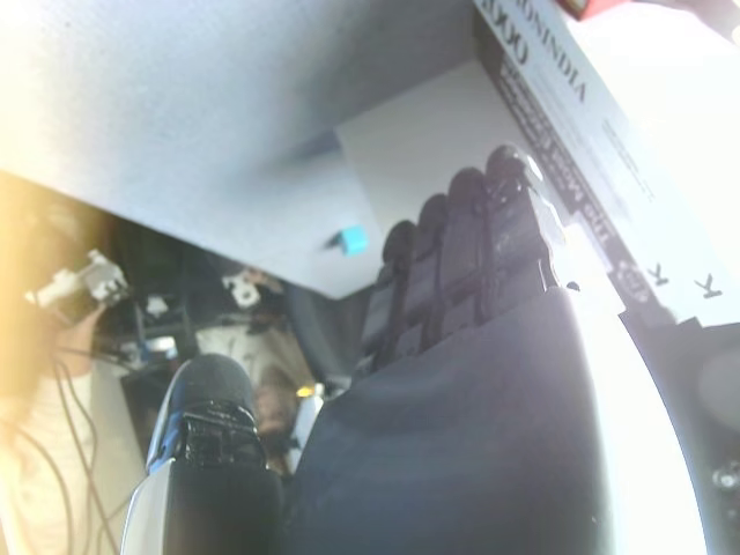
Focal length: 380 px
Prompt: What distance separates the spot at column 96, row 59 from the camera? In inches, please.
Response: about 8.1 inches

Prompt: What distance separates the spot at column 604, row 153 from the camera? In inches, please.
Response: about 8.0 inches

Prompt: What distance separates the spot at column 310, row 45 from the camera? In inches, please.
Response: about 10.2 inches

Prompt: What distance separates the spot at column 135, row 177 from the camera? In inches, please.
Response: about 11.5 inches

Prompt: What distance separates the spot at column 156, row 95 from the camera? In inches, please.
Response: about 9.4 inches

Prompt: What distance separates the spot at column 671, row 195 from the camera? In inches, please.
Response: about 6.7 inches

